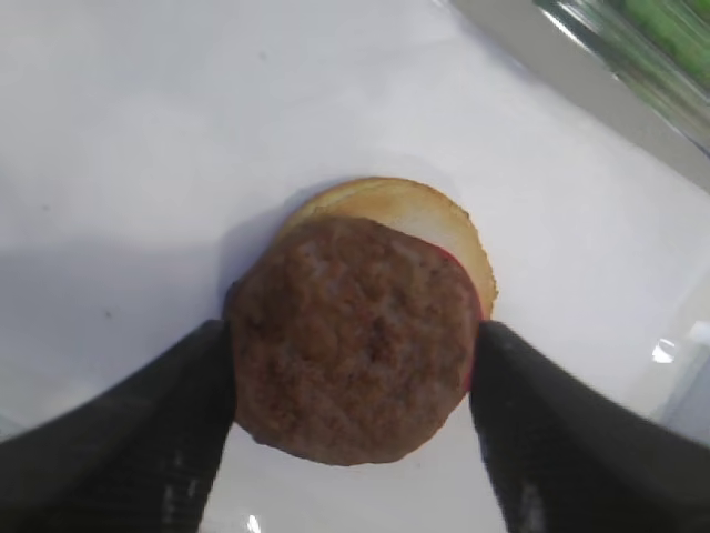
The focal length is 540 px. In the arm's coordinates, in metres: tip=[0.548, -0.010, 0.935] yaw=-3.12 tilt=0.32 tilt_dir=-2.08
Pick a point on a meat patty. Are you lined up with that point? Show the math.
Meat patty: pixel (353, 317)
Spot straight below the gripper: (330, 314)
Offset right in the picture ≈ 0.008 m
Offset up in the picture ≈ -0.001 m
Picture right, in the arm's axes = (cos(yaw), sin(yaw)) = (cos(-3.12), sin(-3.12)) = (-1.000, -0.022)
Picture up, in the arm's axes = (-sin(yaw), cos(yaw)) = (0.022, -1.000)
Move = offset right × picture right + offset up × picture up = 0.008 × (-1.000, -0.022) + (-0.001) × (0.022, -1.000) = (-0.008, 0.001) m
New position = tip + move = (0.548, -0.010) + (-0.008, 0.001) = (0.540, -0.009) m
Length of the move = √((-0.008)² + 0.001²) = 0.008 m
Lined up (within 0.02 m)? 0.008 < 0.02, so yes
